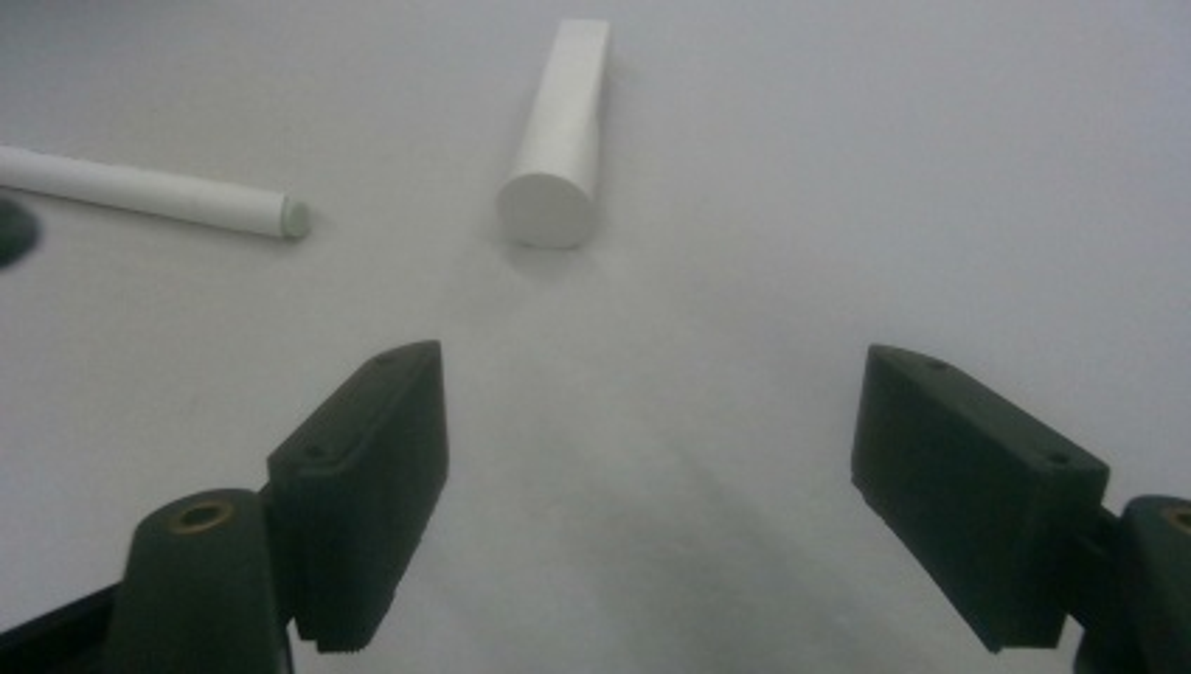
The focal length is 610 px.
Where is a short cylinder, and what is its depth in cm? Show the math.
Position in the image: (563, 139)
Edges: (524, 129), (600, 136)
Apparent size = √((600 − 524)² + (136 − 129)²) = 76 px
Real size ≈ 2.2 cm
Distance = focal length × real size ÷ apparent size = 610 × 2.2 ÷ 76 = 17.7 cm
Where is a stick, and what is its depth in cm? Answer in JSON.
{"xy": [139, 192], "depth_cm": 17.9}
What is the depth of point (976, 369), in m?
0.155
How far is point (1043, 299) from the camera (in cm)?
16.7
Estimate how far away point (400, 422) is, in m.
0.078
